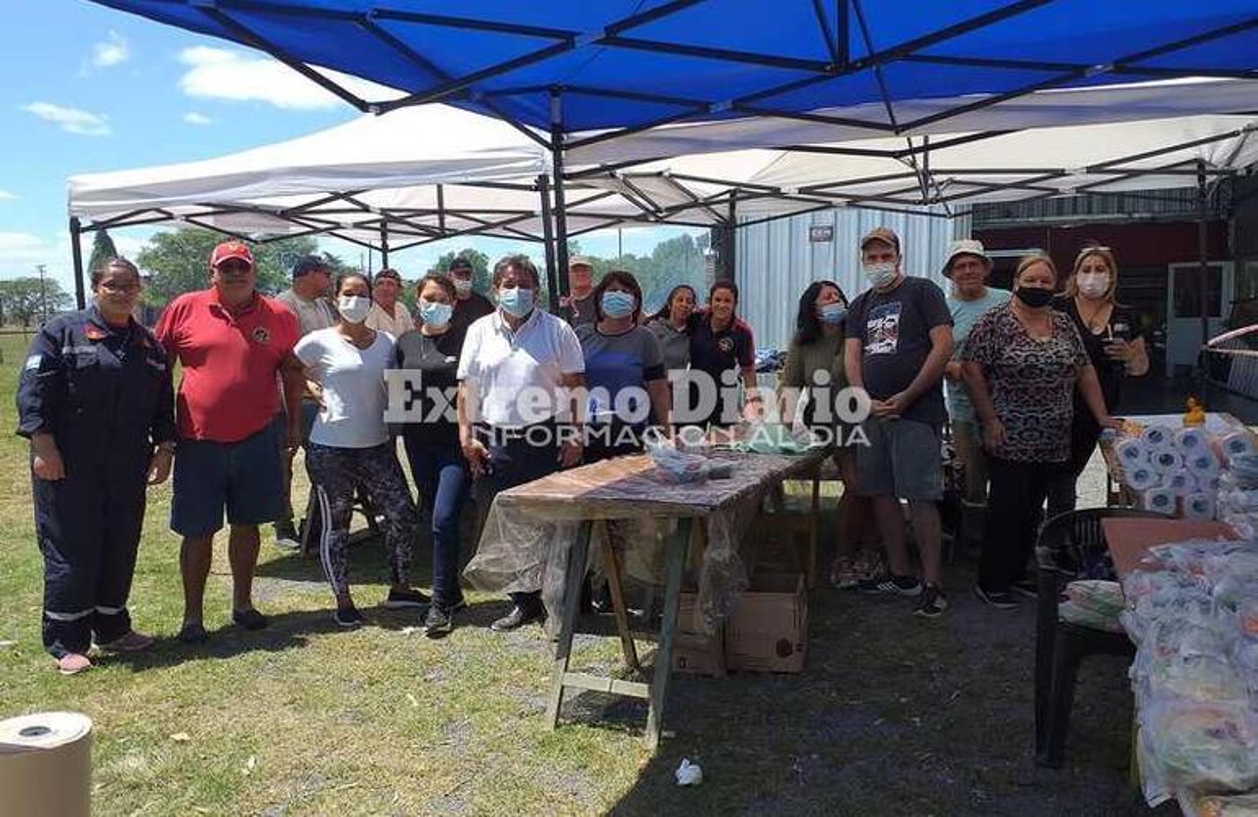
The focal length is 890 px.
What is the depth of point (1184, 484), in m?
3.23
